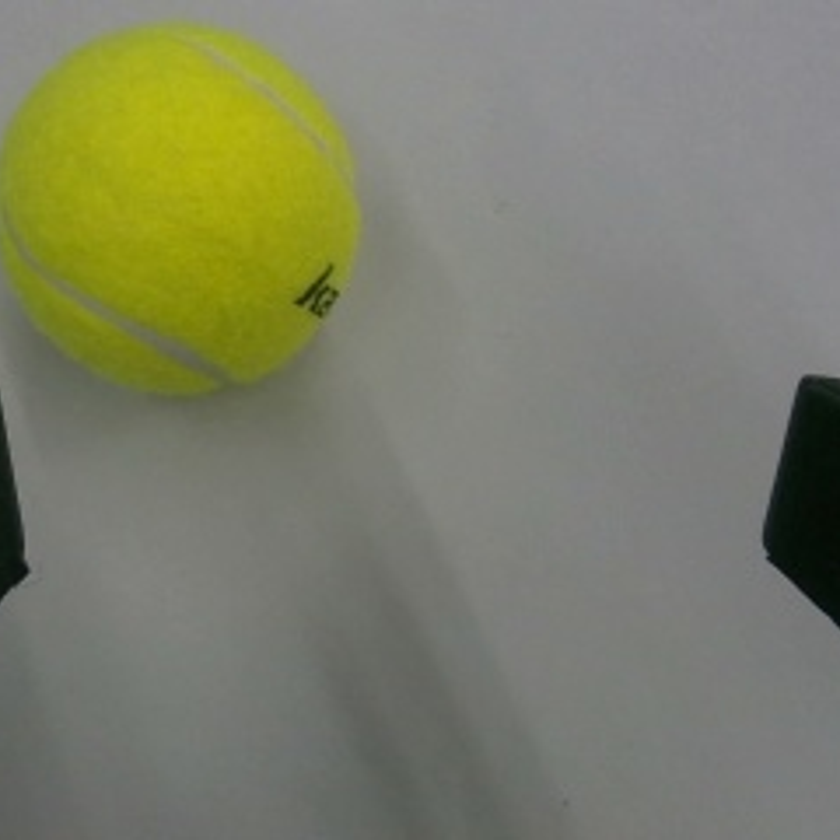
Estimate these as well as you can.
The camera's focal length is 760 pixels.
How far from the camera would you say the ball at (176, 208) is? 11.4 cm
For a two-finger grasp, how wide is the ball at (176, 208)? 6.1 cm
